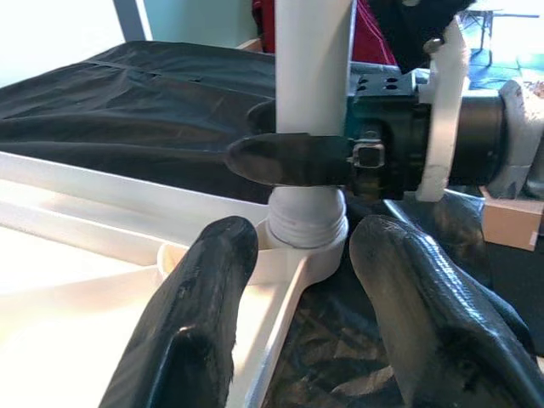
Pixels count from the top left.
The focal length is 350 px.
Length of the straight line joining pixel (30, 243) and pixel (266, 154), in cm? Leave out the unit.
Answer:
19.2
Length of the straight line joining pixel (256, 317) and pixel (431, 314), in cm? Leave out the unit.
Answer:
15.1
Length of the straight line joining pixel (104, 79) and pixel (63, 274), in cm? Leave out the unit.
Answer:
37.5
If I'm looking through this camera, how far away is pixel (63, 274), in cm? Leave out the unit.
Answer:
22.0
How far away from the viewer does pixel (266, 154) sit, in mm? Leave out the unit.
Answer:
171
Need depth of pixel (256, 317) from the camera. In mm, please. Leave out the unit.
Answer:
199
